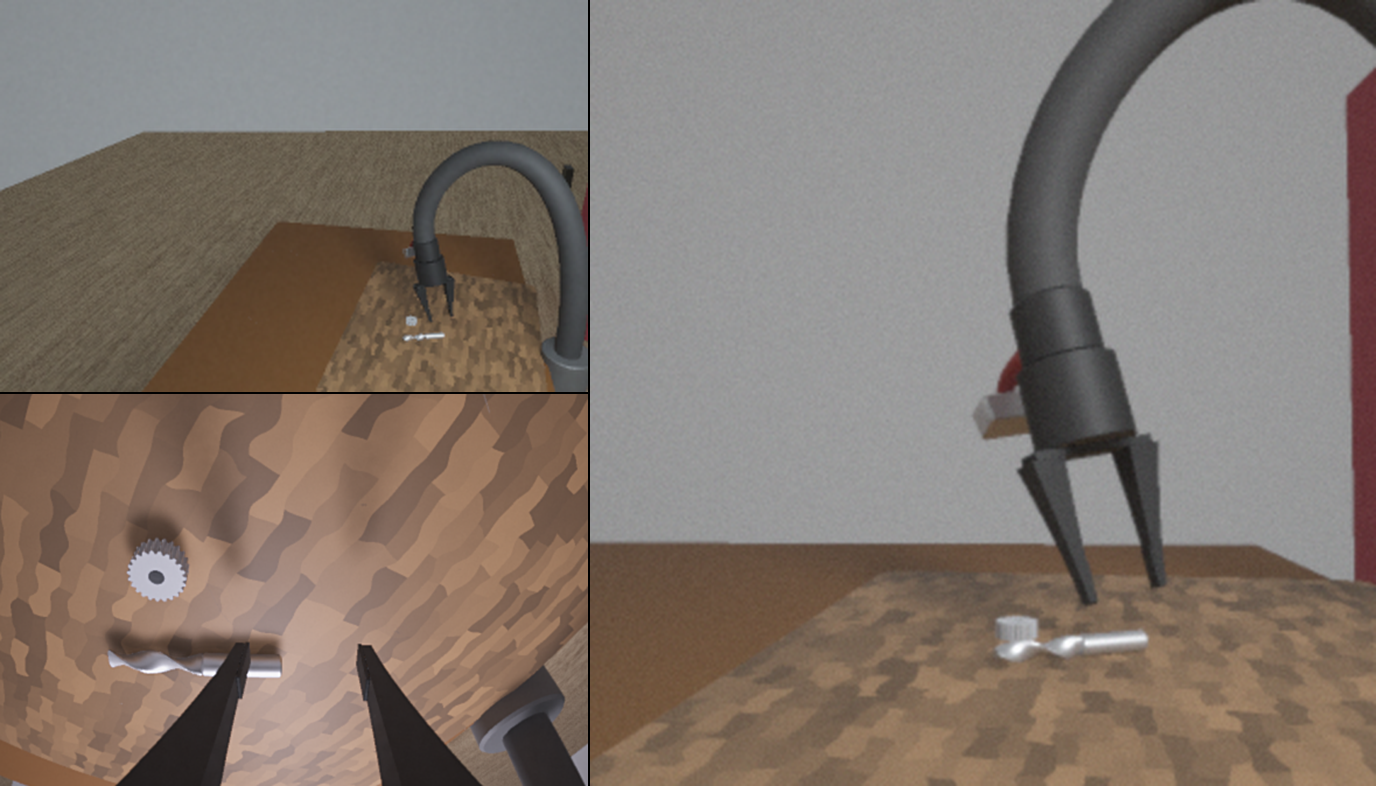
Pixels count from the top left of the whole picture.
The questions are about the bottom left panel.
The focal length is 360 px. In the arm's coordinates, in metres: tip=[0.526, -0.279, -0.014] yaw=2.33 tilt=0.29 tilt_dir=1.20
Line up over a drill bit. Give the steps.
Drill bit: at (196, 662)
Going straight down, the gripper lands at: (296, 613)
Offset right in the image ≈ -0.051 m
Offset up in the image ≈ -0.023 m
Image right, in the arm's axes = (cos(yaw), sin(yaw)) = (cos(2.33), sin(2.33)) = (-0.688, 0.725)
Image up, in the arm's axes = (-sin(yaw), cos(yaw)) = (-0.725, -0.688)
Move = offset right × image right + offset up × image up = -0.051 × (-0.688, 0.725) + (-0.023) × (-0.725, -0.688) = (0.052, -0.021) m
New position = tip + move = (0.526, -0.279) + (0.052, -0.021) = (0.578, -0.300) m
Length of the move = √(0.052² + (-0.021)²) = 0.056 m
Lined up to begin with (within 0.02 m)? 0.056 ≥ 0.02, so no
